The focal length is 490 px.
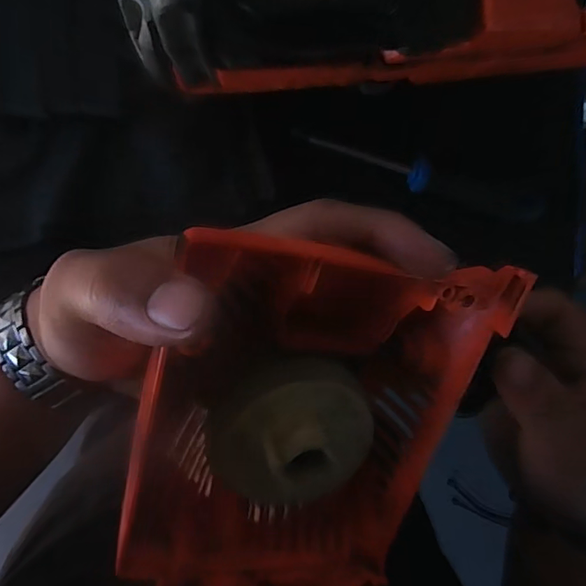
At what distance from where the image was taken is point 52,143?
349mm

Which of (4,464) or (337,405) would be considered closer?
(337,405)

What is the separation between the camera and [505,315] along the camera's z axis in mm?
183

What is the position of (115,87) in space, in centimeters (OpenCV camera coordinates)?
(-12.7, -14.7, 34.7)

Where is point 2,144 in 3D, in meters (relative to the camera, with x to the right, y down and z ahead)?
(-0.206, -0.105, 0.342)

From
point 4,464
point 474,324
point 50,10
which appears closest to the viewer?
point 474,324

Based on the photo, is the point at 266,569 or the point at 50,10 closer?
the point at 266,569

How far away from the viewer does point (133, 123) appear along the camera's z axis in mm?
353

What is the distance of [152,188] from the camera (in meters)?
0.364

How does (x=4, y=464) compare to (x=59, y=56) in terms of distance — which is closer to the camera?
(x=4, y=464)

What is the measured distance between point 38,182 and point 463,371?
0.316m

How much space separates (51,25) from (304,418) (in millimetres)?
325

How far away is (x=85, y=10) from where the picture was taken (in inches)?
13.17

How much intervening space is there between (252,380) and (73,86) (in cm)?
27.9

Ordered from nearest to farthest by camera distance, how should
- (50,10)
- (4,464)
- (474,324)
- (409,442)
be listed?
(474,324), (409,442), (4,464), (50,10)

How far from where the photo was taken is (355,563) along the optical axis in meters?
0.233

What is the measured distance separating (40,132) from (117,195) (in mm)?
67

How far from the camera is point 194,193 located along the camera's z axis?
0.374 m

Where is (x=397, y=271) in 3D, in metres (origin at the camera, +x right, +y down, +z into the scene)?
(0.034, -0.007, 0.158)

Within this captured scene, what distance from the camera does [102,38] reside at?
1.114 feet

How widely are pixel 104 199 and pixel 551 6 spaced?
1.037ft

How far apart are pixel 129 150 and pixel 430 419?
28.1 centimetres

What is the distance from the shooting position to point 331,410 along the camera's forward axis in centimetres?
19.7
